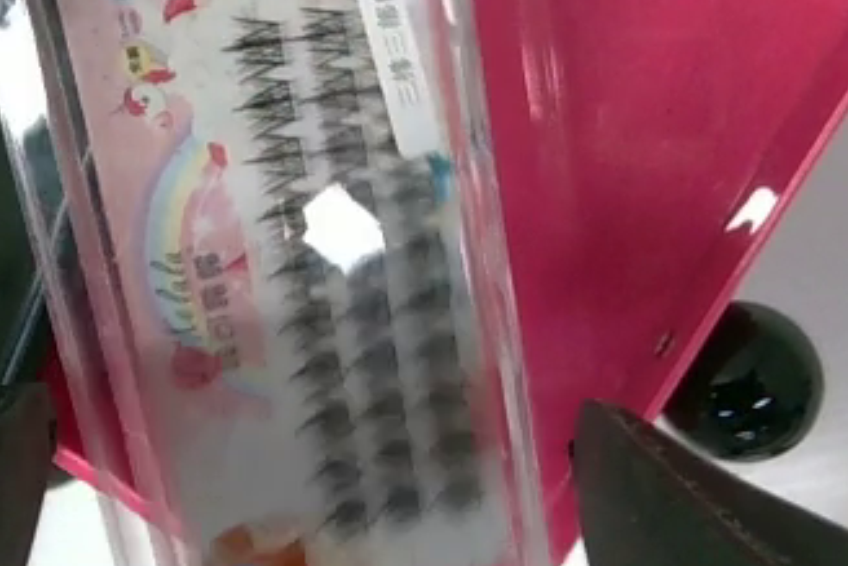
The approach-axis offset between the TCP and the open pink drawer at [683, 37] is eight centimetres.
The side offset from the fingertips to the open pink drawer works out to seven centimetres to the right.
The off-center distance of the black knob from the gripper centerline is eight centimetres to the right.
